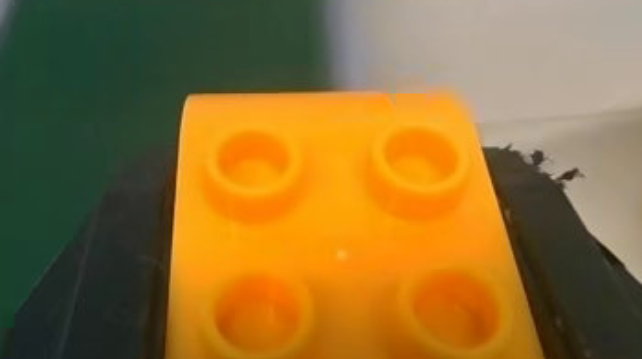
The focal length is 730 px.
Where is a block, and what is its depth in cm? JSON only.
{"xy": [345, 286], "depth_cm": 6.5}
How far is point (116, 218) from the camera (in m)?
0.073
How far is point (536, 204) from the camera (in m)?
0.074
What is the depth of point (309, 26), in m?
0.183
